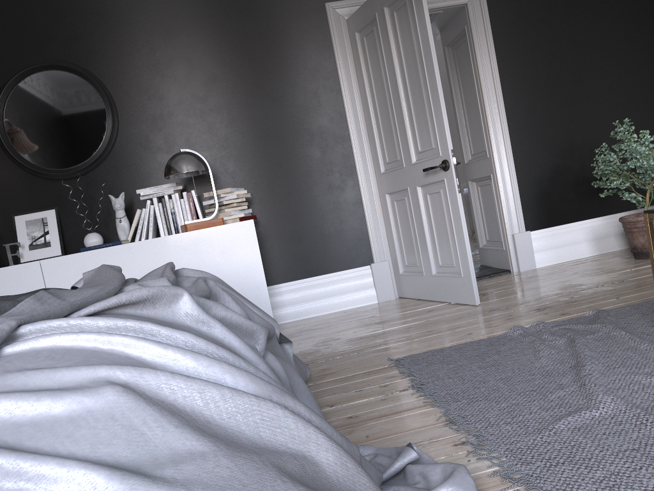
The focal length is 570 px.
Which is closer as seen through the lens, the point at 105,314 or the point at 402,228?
the point at 105,314

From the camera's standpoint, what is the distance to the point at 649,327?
264 centimetres

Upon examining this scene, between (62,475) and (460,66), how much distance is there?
5.30m

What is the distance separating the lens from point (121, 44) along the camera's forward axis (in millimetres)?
4486

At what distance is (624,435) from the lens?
5.44 feet

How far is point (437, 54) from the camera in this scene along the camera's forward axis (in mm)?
10174

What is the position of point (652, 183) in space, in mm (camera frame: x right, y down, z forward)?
(2545, -576, 4429)

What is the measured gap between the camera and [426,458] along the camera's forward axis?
174 cm

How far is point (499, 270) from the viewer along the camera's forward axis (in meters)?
5.16

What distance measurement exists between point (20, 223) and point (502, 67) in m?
4.18

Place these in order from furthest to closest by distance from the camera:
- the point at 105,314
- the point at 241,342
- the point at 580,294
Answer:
1. the point at 580,294
2. the point at 241,342
3. the point at 105,314

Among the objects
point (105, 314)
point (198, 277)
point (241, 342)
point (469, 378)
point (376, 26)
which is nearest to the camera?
point (105, 314)

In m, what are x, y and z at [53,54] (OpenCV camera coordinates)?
(-2.14, -1.58, 4.42)

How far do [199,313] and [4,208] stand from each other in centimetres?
357

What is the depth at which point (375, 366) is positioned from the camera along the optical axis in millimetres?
2915

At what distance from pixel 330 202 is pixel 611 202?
257 centimetres

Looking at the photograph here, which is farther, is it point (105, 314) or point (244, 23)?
point (244, 23)

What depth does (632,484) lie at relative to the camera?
140 cm

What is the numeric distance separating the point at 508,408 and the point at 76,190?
3762 mm

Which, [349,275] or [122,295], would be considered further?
[349,275]

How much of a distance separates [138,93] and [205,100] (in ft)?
1.71

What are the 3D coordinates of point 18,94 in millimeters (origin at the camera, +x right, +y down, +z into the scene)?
(-2377, -1253, 4369)

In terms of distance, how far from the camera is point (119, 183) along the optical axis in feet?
14.9
